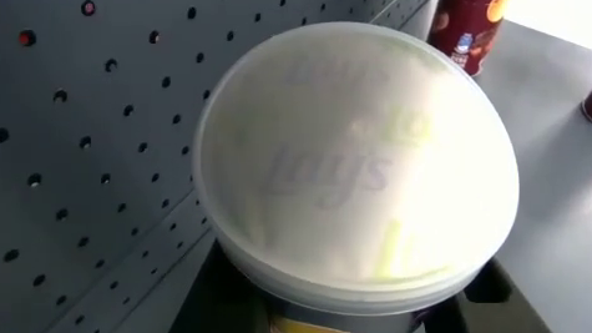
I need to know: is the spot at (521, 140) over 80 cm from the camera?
No
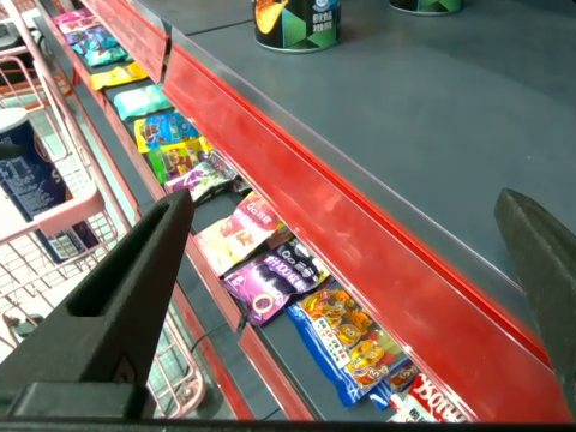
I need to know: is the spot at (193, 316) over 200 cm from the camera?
No
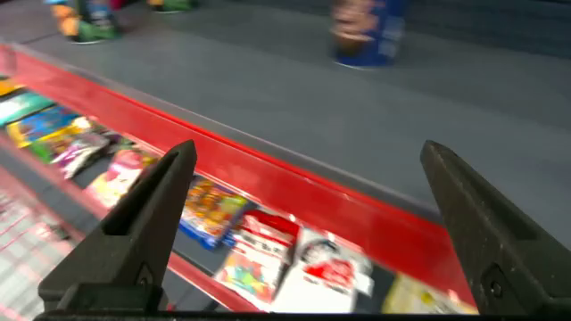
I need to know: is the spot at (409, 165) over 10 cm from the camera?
Yes
